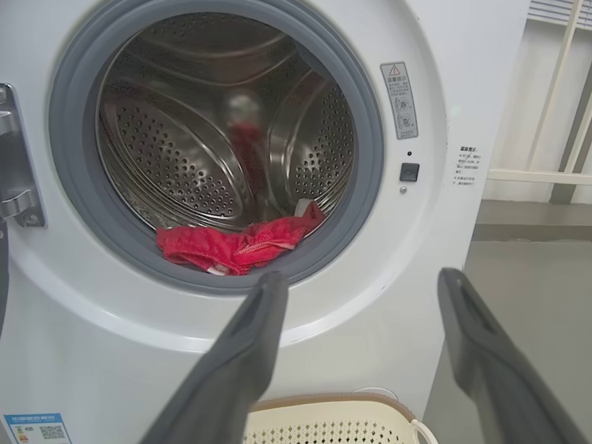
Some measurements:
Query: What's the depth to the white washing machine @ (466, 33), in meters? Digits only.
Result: 0.364
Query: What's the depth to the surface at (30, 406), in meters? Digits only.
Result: 0.517
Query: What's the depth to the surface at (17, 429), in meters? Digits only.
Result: 0.532
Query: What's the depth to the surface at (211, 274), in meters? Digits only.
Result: 0.488
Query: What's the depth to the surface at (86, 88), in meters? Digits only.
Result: 0.383
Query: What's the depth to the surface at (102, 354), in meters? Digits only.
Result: 0.491
